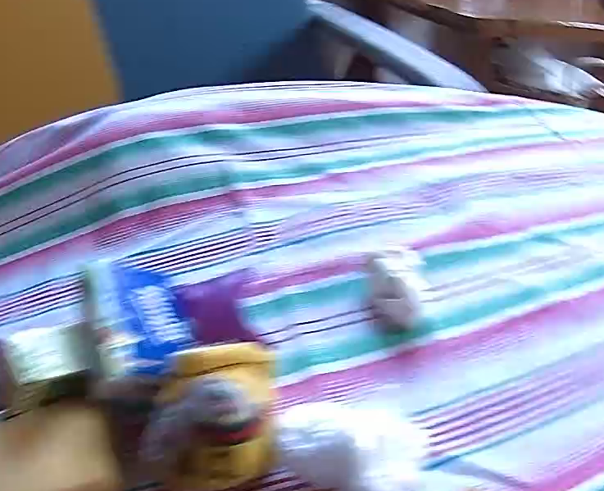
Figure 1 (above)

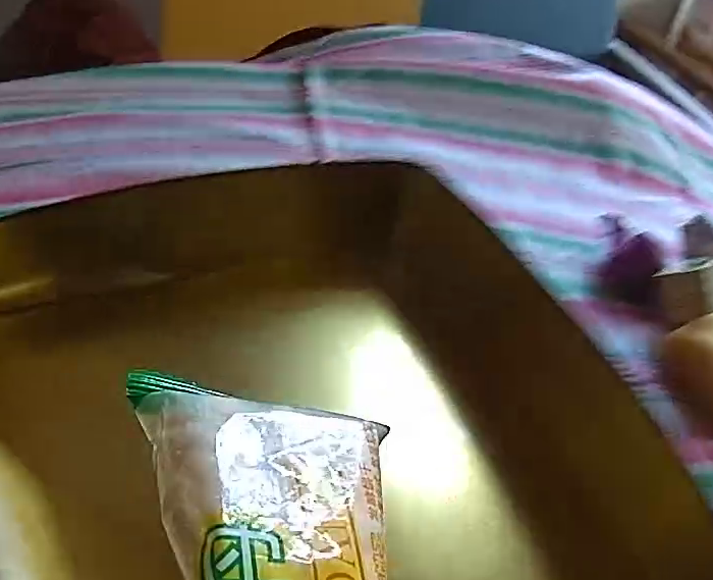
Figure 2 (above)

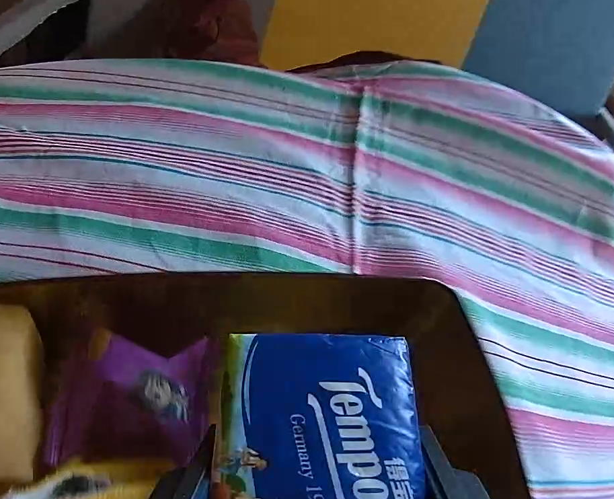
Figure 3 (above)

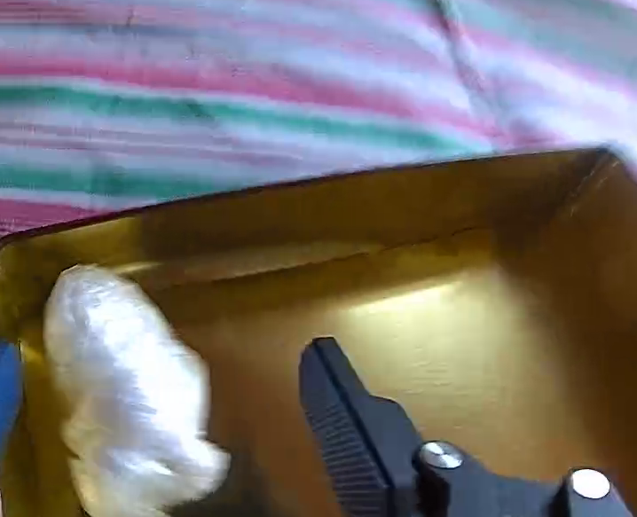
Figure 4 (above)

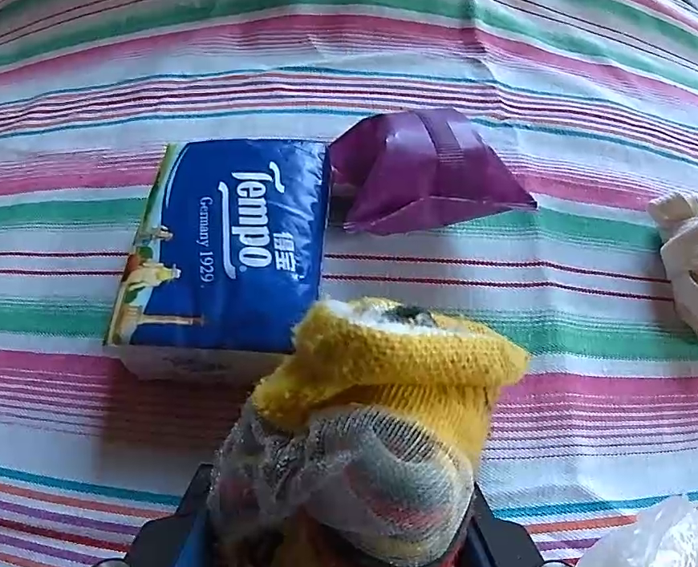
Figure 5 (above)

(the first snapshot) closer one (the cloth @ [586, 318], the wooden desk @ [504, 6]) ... The cloth.
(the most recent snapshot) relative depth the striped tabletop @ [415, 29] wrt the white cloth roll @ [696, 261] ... 3 in.
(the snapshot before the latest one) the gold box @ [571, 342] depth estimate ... 9 in.
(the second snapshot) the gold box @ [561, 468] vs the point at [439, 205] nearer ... The gold box @ [561, 468].
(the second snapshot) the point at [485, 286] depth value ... 11 in.
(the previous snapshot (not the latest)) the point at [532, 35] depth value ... 15 in.
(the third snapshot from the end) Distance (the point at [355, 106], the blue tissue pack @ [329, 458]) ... 12 in.
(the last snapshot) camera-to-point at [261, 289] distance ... 5 in.
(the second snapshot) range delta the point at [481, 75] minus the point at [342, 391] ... 10 in.
